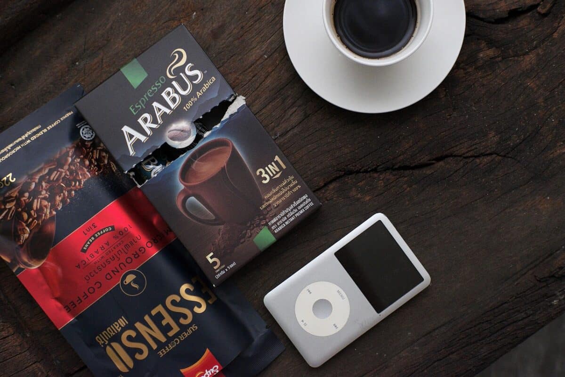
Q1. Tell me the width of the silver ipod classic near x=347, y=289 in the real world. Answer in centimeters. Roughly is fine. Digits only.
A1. 6

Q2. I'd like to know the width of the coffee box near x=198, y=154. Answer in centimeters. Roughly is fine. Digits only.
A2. 9

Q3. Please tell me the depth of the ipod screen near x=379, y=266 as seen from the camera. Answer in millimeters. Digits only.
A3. 468

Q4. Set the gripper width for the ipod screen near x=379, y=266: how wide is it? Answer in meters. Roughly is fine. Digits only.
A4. 0.05

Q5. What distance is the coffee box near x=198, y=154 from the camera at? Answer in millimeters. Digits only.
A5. 452

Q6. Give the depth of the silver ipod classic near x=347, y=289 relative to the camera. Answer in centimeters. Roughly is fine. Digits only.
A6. 47

